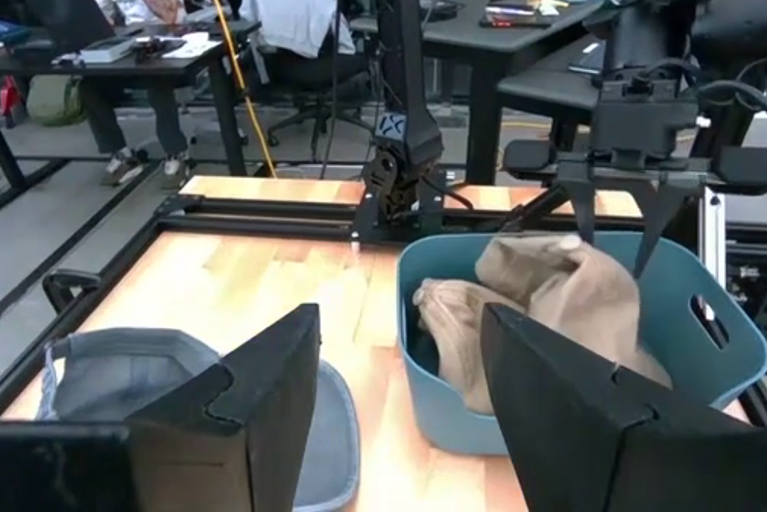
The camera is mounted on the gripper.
Prompt: For the gripper to back away from the teal bin seen at 713,369, is the correct image-space direction up or down?
a. down
b. up
Response: b

Prompt: To get the teal bin seen at 713,369 over to the tan hat seen at 450,300, would it have to go right or left in the image?
a. left
b. right
Response: a

Prompt: Along the gripper's pointing axis, does a displacement of 0.57 m bring the fingertips beyond the plane level with the teal bin seen at 713,369?
a. Yes
b. No
Response: a

